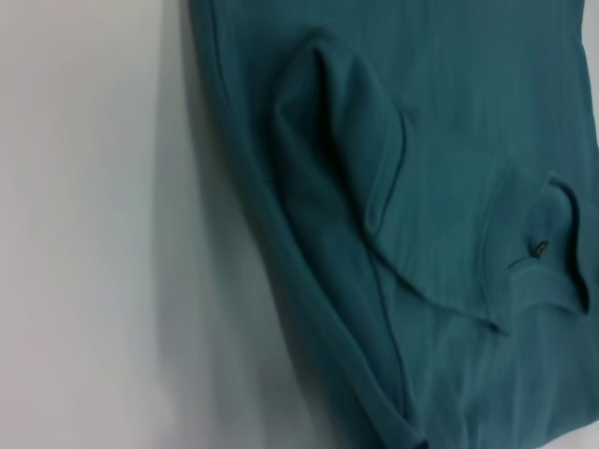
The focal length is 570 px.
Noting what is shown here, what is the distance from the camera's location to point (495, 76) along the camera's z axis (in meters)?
0.422

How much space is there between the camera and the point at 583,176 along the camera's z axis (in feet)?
1.809

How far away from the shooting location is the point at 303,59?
25.8 centimetres

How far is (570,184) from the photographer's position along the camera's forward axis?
0.515m

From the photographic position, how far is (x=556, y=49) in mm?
536

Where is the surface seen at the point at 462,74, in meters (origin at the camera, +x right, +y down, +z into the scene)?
(0.113, -0.103, 0.383)

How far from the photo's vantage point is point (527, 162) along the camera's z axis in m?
0.447

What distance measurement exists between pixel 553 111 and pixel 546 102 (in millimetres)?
18

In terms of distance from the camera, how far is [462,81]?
0.382 m

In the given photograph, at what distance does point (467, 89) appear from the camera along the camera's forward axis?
387 millimetres

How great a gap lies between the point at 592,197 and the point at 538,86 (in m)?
0.140

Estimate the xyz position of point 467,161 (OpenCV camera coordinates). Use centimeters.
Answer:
(11.3, -4.4, 37.3)

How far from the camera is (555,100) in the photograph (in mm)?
518

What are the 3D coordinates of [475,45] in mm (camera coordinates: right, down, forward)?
(127, -128, 401)
